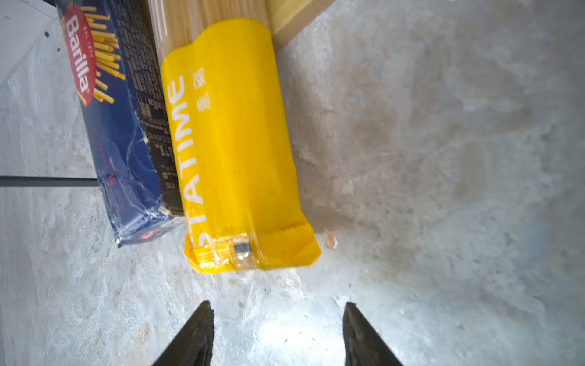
> To put the yellow PASTATIME pack at (x=234, y=142) on the opposite side of the dark blue pack at (x=120, y=127) in the camera's view, should it be moved left or right?
Options: right | left
left
> After a left-right flip of the picture, where would the dark blue pack at (x=120, y=127) sit relative to the yellow PASTATIME pack at (x=234, y=142): right or left?
Options: right | left
right
